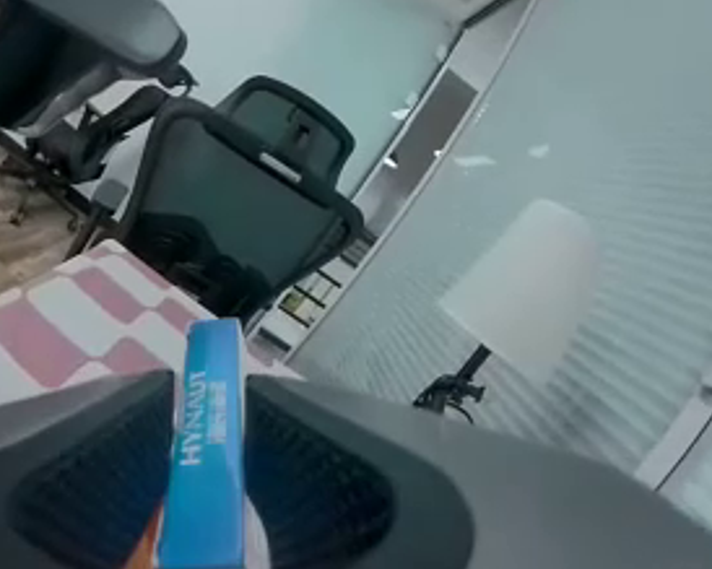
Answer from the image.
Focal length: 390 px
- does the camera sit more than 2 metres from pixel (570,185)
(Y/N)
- N.
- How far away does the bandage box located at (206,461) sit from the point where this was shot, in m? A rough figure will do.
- 0.10 metres.
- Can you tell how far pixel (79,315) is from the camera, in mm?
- 327 millimetres.
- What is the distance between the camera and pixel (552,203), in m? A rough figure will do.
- 0.46 metres.
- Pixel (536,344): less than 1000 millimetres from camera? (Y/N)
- Y.
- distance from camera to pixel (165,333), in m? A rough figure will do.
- 0.43 metres.
